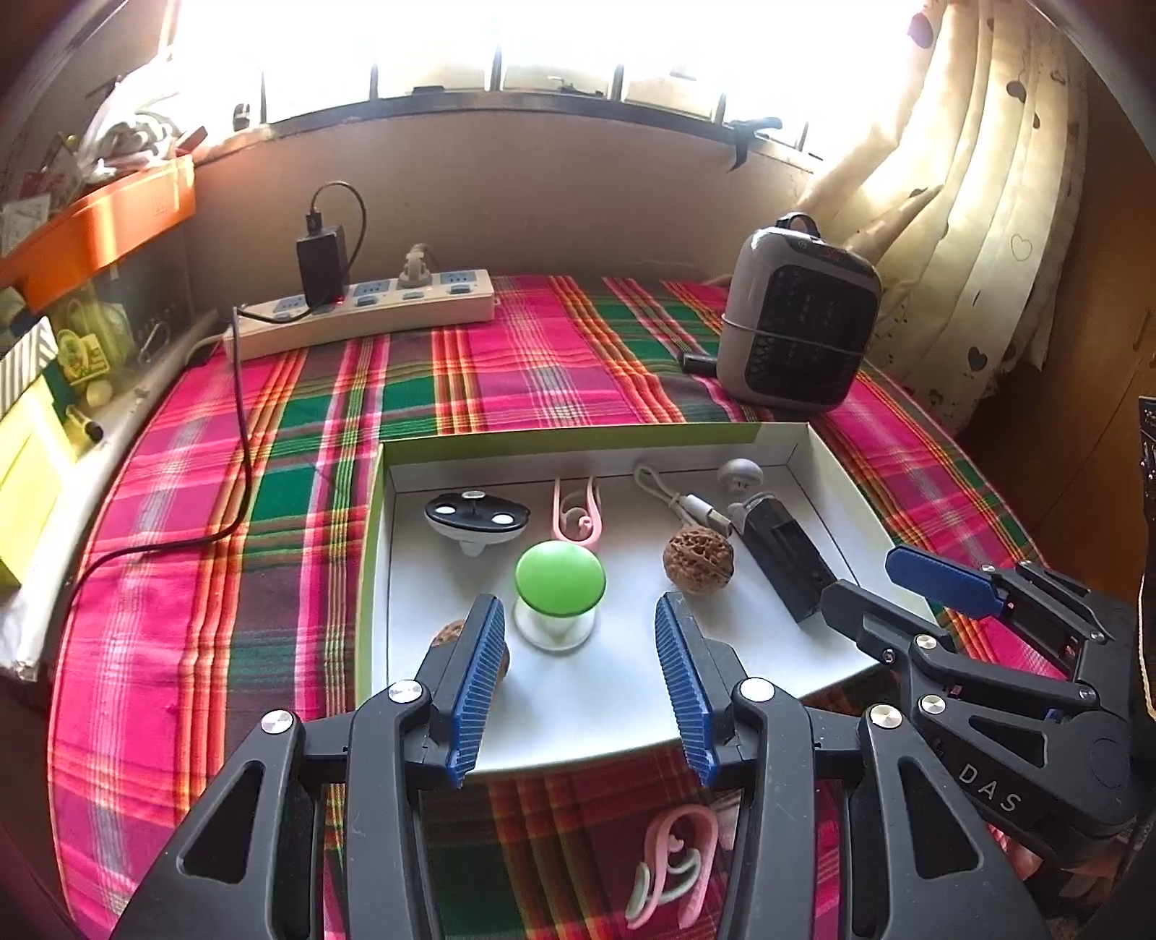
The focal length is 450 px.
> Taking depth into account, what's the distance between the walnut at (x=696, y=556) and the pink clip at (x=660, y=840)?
Roughly 11.3 centimeters
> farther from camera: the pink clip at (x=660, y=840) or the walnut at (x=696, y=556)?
The walnut
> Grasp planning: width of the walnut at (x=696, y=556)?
Roughly 3.0 centimeters
